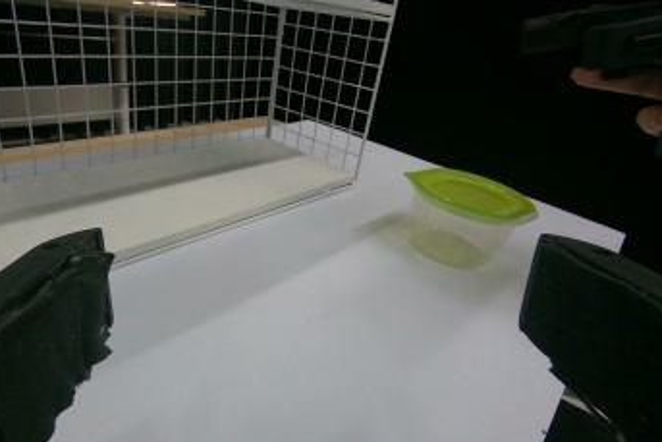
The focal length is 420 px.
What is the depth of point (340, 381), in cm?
24.5
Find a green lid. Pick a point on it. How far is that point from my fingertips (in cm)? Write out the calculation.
Where the fingertips would meet: pixel (311, 259), depth: about 11.4 cm
Green lid: pixel (479, 197), depth: about 37.9 cm
Ahead = object depth - fingertip depth = 37.9 - 11.4 = 26.5 cm
Right of the fingertips: about 17.5 cm
Down from the fingertips: about -3.8 cm
Straight-line distance = sqrt(ahead^2 + right^2 + down^2) = sqrt(26.5^2 + 17.5^2 + (-3.8)^2) = 32.0 cm
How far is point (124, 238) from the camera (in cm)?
31.9
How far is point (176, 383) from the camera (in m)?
0.227
